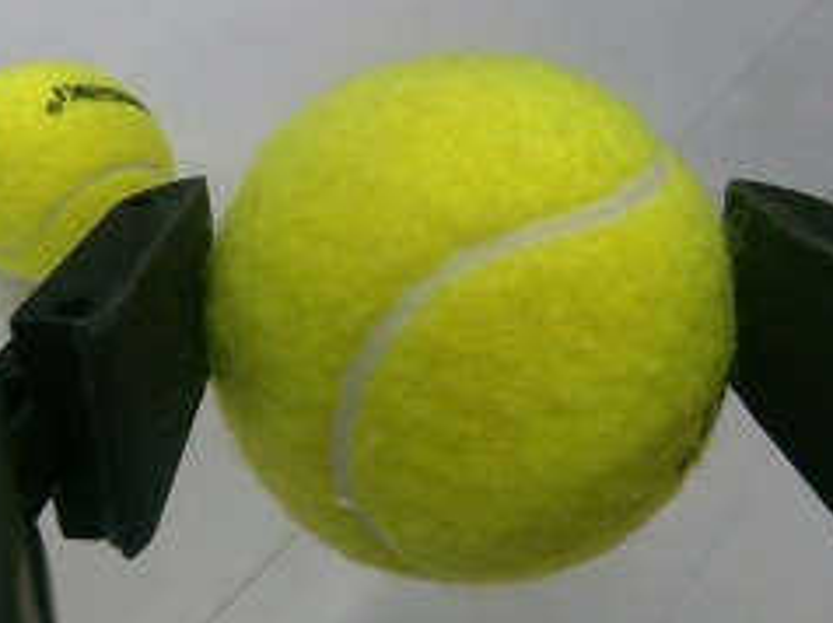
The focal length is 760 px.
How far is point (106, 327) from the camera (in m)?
0.074
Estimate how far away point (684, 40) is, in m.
0.372
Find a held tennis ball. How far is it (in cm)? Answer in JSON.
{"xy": [470, 313], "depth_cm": 7.9}
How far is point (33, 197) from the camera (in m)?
0.201
